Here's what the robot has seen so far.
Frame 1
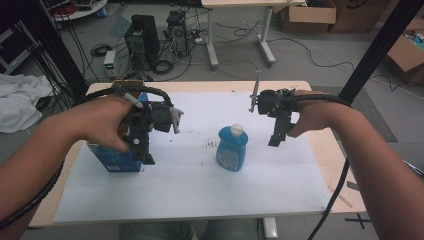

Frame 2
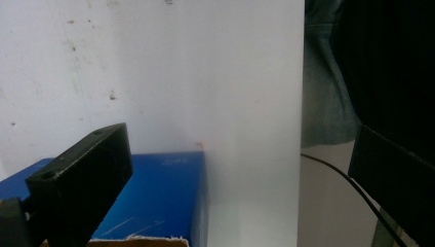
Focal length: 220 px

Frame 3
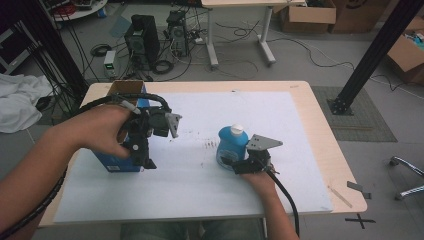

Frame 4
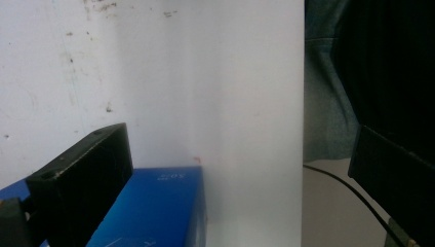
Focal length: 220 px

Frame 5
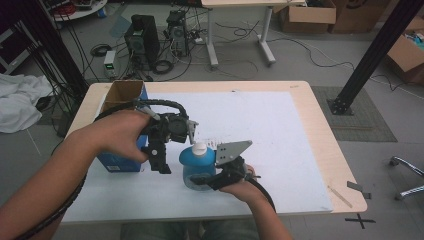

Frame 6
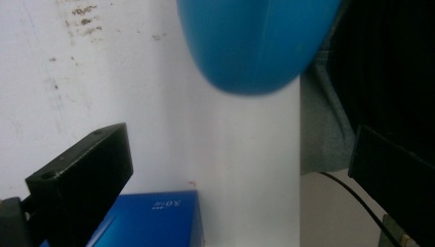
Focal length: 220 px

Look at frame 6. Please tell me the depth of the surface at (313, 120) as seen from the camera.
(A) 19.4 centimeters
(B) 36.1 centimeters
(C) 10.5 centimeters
(B) 36.1 centimeters

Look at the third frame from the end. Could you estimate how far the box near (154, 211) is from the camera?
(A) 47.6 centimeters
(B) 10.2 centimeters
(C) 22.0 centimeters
(C) 22.0 centimeters

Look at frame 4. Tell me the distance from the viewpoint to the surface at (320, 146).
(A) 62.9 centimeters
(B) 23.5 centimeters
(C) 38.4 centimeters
(C) 38.4 centimeters

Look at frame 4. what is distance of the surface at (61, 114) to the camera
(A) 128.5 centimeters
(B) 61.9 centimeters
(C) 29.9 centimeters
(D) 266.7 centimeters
(C) 29.9 centimeters

